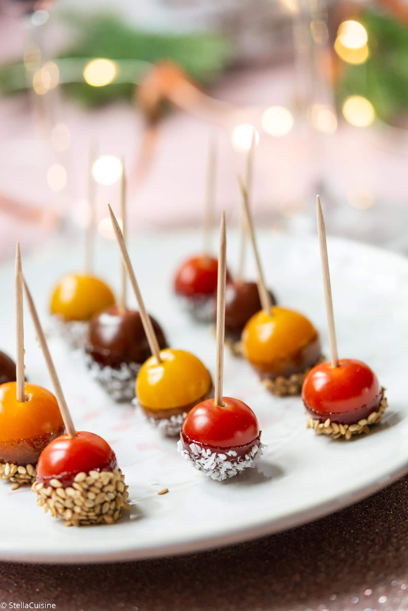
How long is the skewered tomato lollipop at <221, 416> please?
8.6 cm.

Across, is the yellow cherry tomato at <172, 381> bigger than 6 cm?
Nope.

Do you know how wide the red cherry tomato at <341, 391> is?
2.7 cm.

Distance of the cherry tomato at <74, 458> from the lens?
35.6 cm.

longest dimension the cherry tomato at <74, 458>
2.4 cm.

